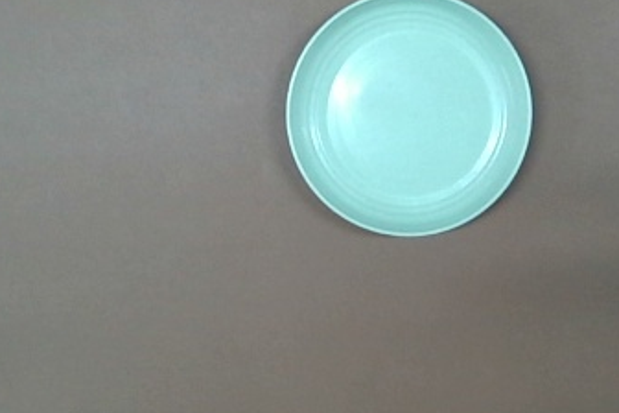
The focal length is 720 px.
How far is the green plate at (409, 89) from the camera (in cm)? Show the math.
Physical size ≈ 19.9 cm
Edges: (288, 113), (531, 113)
Size in the image = 531 - 288 = 243 px
Depth = focal length × physical size / size in the image = 720 × 19.9 / 243 = 59.0 cm
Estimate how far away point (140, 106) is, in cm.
61.6
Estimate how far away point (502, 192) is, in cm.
58.0
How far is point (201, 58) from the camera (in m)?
0.609
